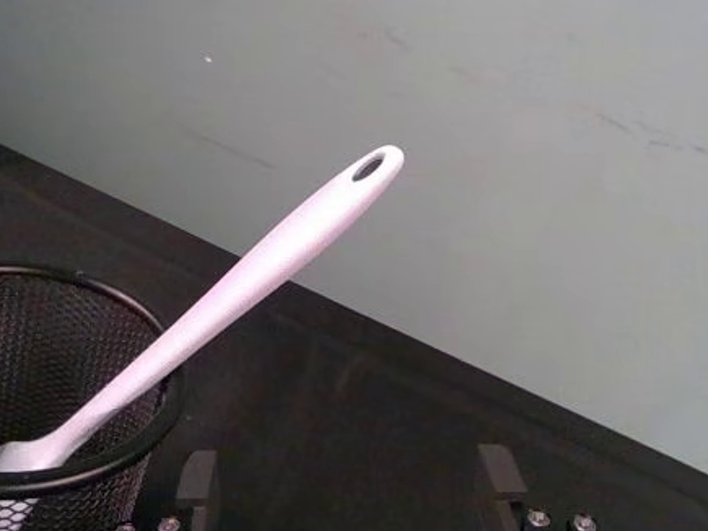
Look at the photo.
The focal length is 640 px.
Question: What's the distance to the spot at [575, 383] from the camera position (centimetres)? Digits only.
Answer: 77.0

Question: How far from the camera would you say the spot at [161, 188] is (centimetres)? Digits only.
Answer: 79.0

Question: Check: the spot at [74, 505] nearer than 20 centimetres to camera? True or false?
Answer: True.

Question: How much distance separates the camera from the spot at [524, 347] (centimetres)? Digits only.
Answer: 76.6

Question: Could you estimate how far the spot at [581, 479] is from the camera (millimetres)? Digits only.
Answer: 378

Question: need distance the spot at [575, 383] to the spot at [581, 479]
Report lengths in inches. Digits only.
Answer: 16.2

